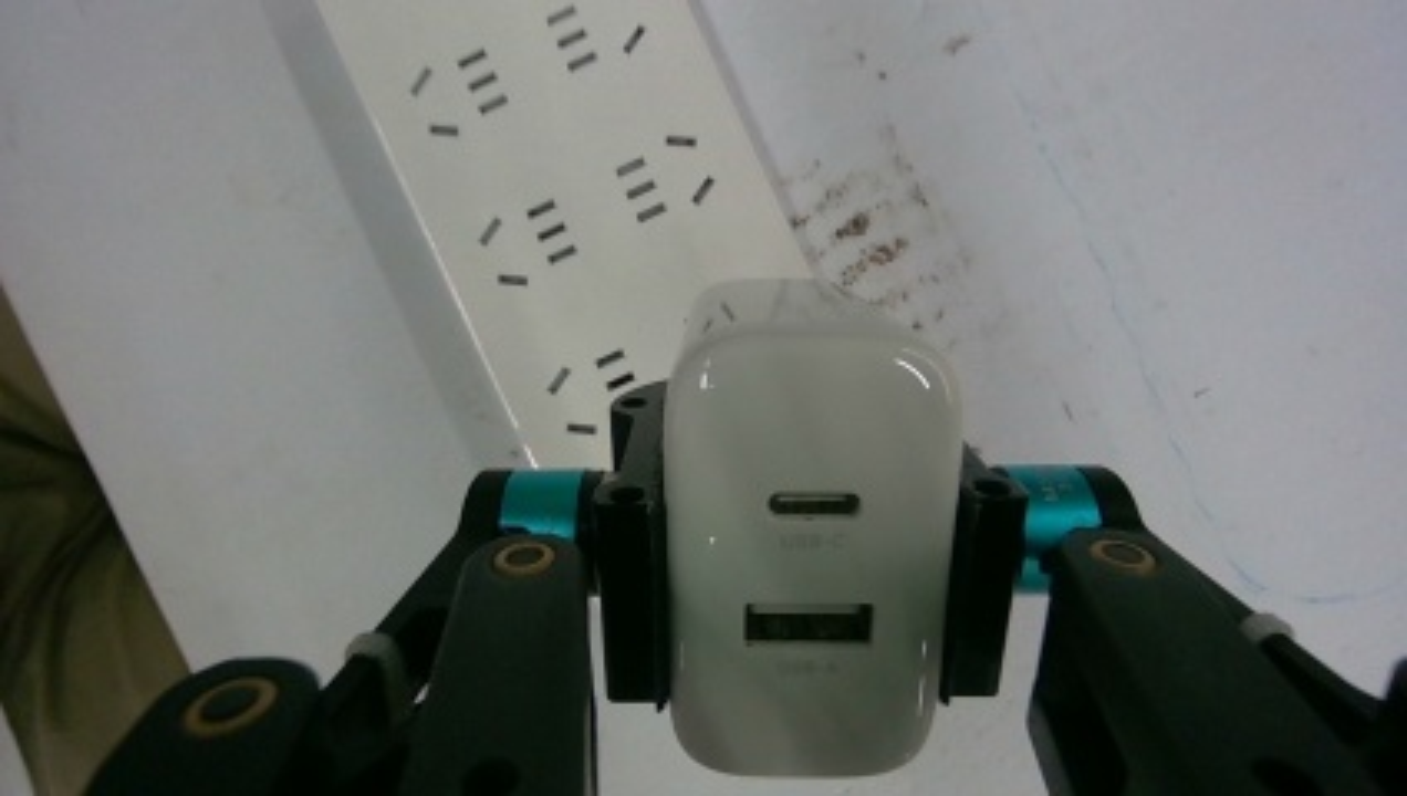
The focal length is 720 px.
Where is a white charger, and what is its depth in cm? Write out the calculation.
Pixel: (814, 429)
Endpoints: (671, 527), (950, 527)
Apparent span = 950 − 671 = 279 px
Physical span ≈ 3.0 cm
Depth = focal length × physical span ÷ apparent span = 720 × 3.0 ÷ 279 = 7.7 cm
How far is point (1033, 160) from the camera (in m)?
0.209
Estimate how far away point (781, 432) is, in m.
0.075
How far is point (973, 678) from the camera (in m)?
0.085
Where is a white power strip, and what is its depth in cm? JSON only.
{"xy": [565, 147], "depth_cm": 18.3}
